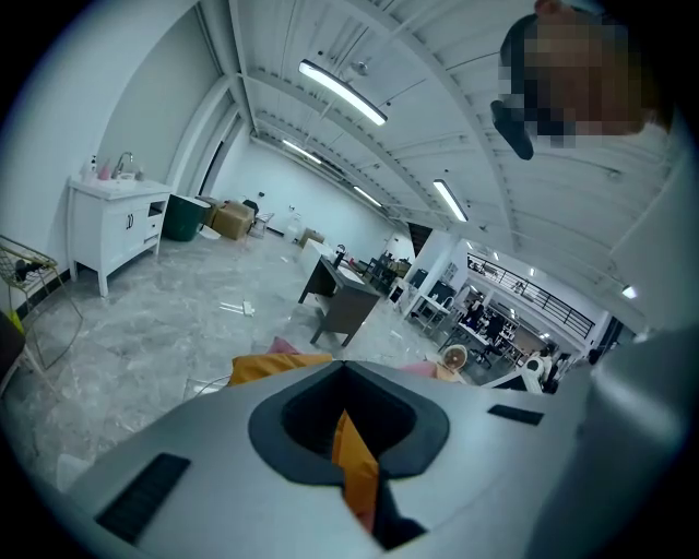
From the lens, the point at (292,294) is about 7.7 ft away.
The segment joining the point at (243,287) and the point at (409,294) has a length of 12.6 ft.
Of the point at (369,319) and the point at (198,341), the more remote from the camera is the point at (369,319).
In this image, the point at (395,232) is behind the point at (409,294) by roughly 3.1 ft.
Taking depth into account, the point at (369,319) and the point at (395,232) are 11.2 ft apart.
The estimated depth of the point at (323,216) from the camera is 17.2 ft.
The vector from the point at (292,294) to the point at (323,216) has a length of 12.1 ft.
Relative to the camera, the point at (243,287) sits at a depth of 6.0 ft.
